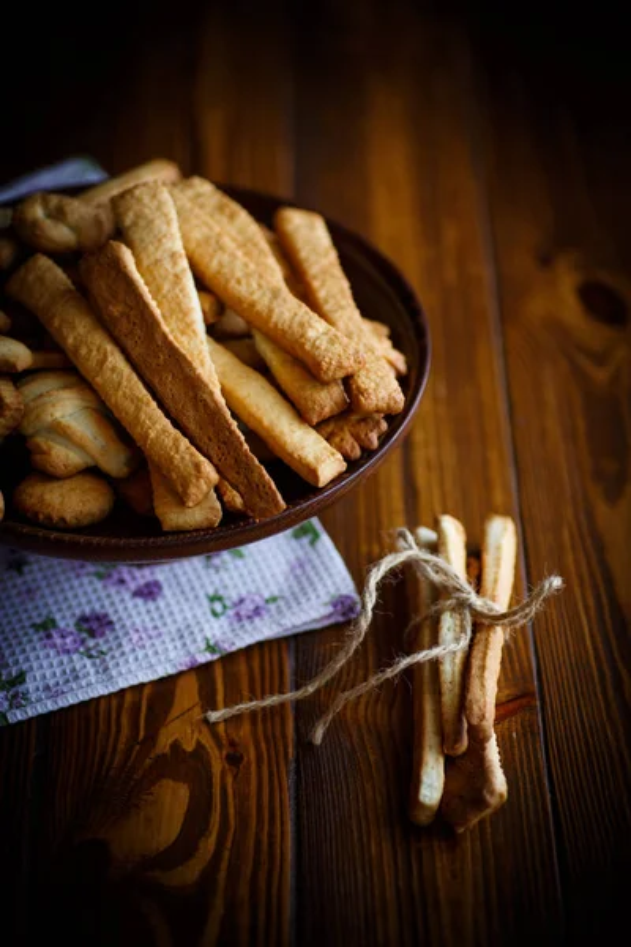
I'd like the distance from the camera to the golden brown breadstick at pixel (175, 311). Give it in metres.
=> Approx. 0.539 metres
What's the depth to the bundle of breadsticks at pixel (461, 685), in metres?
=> Approx. 0.526 metres
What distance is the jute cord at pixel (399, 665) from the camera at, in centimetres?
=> Approx. 51.9 centimetres
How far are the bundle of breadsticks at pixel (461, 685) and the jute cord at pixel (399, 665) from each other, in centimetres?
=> Approx. 2.5 centimetres
